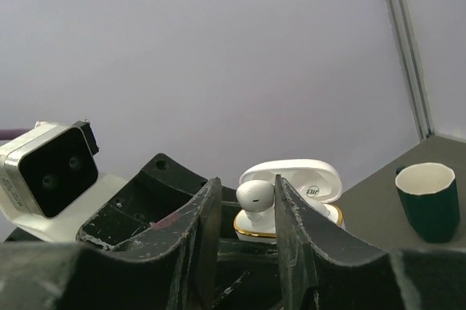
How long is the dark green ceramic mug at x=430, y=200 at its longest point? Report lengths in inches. 5.1 inches
